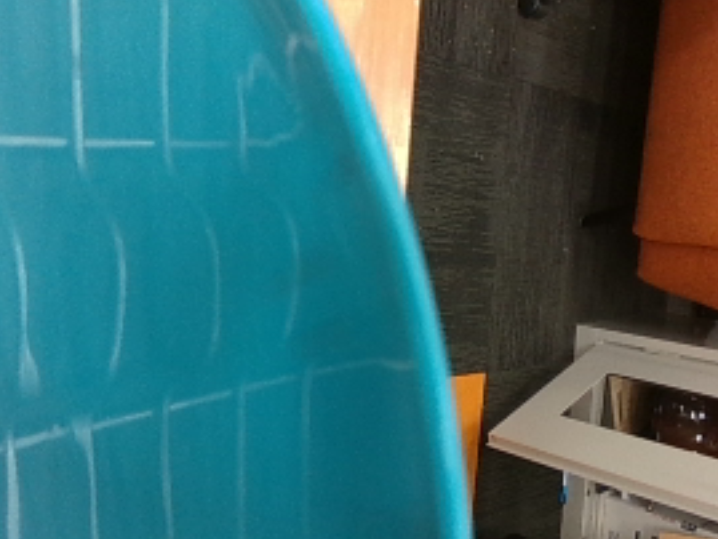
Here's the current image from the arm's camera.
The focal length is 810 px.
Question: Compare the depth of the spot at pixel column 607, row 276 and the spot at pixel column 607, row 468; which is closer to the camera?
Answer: The spot at pixel column 607, row 468, I think.

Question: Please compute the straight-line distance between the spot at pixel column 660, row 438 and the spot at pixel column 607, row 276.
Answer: The distance is about 1.3 feet.

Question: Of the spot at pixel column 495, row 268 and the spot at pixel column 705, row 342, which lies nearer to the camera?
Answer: It looks like the spot at pixel column 495, row 268 is nearer.

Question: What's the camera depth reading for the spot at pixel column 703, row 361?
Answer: Somewhere near 5.8 feet.

